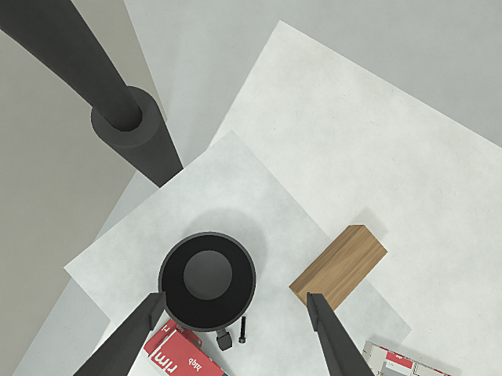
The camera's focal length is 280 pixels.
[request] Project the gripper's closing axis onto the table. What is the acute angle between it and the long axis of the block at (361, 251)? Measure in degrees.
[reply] about 42°
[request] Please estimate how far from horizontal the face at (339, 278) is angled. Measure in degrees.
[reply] about 0°
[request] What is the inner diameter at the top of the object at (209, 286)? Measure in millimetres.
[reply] about 109 mm
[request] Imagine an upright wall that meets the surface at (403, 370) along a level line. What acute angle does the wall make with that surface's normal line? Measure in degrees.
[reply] about 0°
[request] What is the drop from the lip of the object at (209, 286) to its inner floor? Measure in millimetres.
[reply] about 43 mm
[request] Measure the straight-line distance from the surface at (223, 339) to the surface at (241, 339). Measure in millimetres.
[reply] about 24 mm
